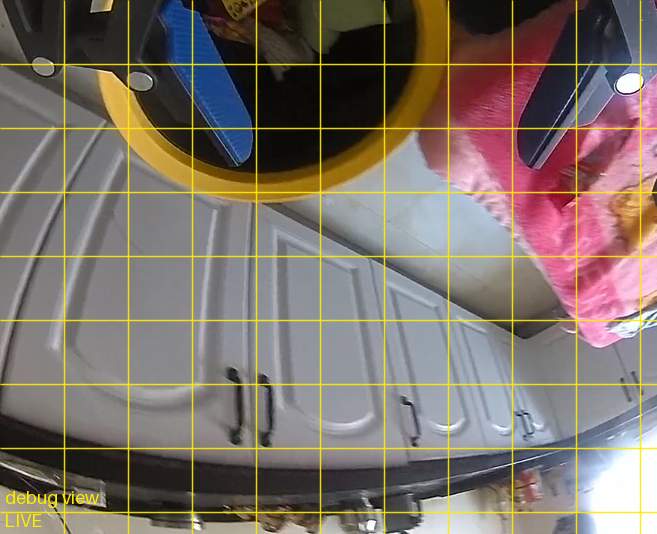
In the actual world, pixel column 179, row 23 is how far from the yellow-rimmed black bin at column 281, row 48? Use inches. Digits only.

14.6

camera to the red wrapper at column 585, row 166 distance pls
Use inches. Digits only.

10.0

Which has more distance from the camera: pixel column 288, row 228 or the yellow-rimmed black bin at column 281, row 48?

pixel column 288, row 228

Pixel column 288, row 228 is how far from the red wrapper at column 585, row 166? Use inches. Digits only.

29.3

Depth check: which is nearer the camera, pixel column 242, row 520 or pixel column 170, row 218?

pixel column 170, row 218

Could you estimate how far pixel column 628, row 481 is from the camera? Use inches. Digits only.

55.8

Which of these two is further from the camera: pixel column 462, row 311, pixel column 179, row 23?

pixel column 462, row 311

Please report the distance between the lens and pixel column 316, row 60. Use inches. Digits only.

17.0

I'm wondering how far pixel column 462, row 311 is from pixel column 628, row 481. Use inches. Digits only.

62.3

